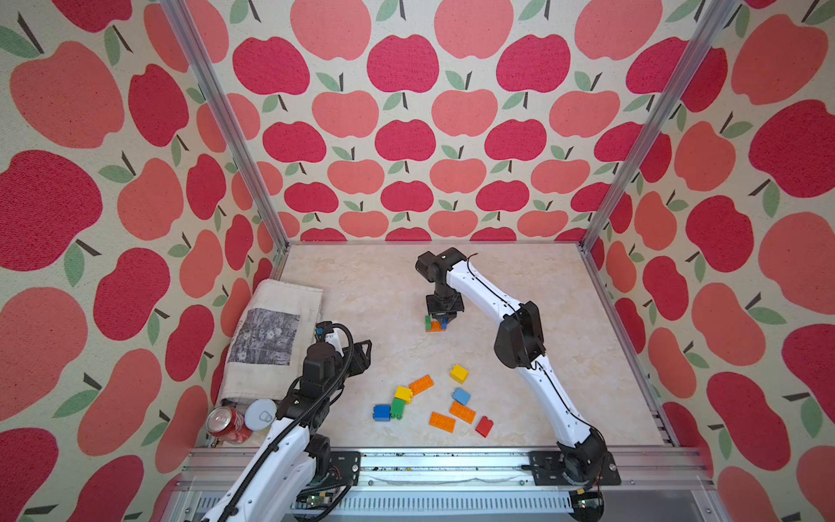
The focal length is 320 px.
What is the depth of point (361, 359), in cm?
76.1
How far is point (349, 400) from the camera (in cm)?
86.9
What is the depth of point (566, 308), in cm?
105.2
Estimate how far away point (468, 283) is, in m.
0.712
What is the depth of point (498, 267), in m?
1.163
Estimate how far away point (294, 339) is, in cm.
95.0
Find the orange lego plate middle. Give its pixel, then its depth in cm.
(458, 409), 83.4 cm
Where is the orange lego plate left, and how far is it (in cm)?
(423, 384), 88.0 cm
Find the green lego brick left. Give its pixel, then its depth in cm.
(397, 405), 83.2 cm
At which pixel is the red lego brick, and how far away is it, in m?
(484, 426), 0.806 m
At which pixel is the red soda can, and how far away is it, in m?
(234, 423), 0.730 m
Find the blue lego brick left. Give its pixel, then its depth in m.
(381, 413), 0.814 m
